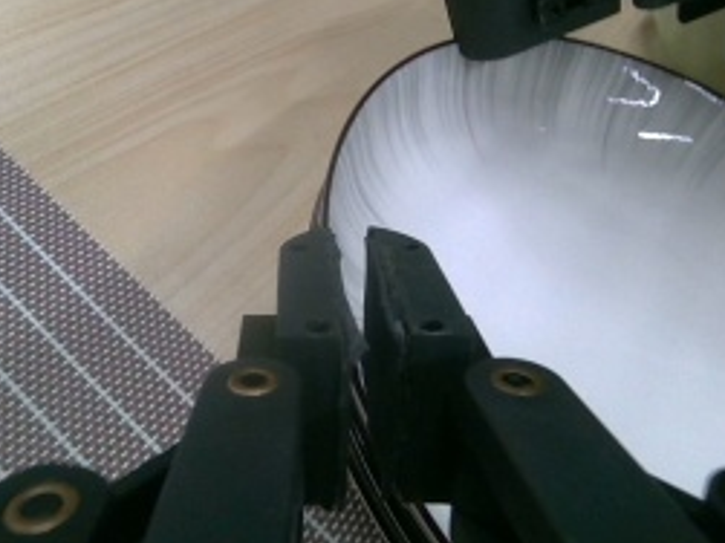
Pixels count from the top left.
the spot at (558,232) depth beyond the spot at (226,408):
13.2 cm.
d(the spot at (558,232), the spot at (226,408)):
15.3 cm.
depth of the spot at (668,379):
18.6 cm.
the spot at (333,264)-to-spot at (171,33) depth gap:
10.7 cm.
